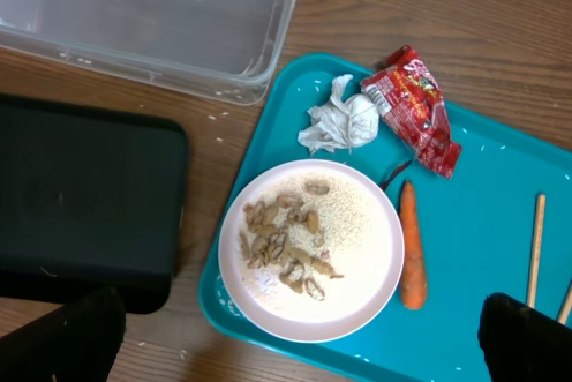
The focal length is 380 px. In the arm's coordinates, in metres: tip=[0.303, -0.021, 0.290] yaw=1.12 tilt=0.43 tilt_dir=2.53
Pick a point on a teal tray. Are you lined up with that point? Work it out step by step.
Teal tray: pixel (415, 345)
Spot straight below the gripper: (281, 198)
Gap right in the image ~ 0.146 m
Gap up in the image ~ -0.162 m
Image right, in the arm's axes = (cos(yaw), sin(yaw)) = (cos(1.12), sin(1.12)) = (0.436, 0.900)
Image up, in the arm's axes = (-sin(yaw), cos(yaw)) = (-0.900, 0.436)
Move = gap right * image right + gap up * image up = 0.146 * (0.436, 0.900) + (-0.162) * (-0.900, 0.436) = (0.209, 0.061) m
New position = tip + move = (0.303, -0.021) + (0.209, 0.061) = (0.512, 0.040) m
Length of the move = sqrt(0.209**2 + 0.061**2) = 0.218 m
Lined up (within 0.02 m)? 0.218 >= 0.02, so no
